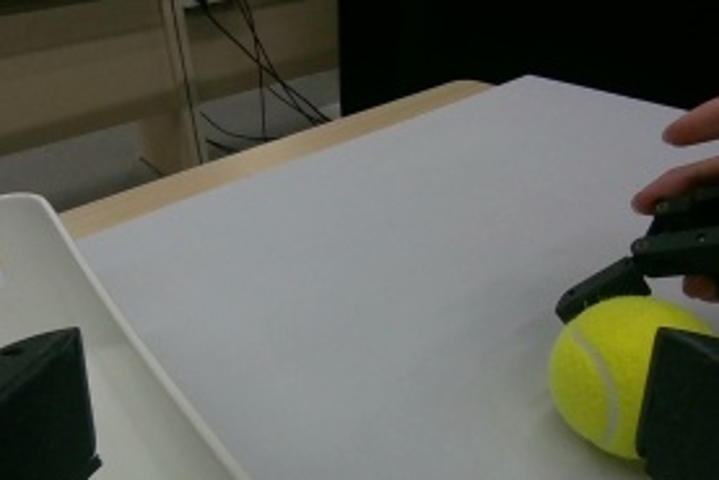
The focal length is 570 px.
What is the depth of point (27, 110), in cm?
143.8
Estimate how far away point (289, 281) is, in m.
0.37
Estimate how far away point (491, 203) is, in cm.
44.9
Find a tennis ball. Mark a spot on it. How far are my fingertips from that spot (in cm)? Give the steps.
Where the fingertips would meet: at (367, 343), depth ≈ 11.4 cm
Tennis ball: at (600, 359), depth ≈ 22.6 cm
Forward = object depth - fingertip depth = 22.6 - 11.4 = 11.2 cm
Right of the fingertips ≈ 10.4 cm
Down from the fingertips ≈ 1.4 cm
Distance = √(forward² + right² + down²) = √(11.2² + 10.4² + 1.4²) = 15.3 cm
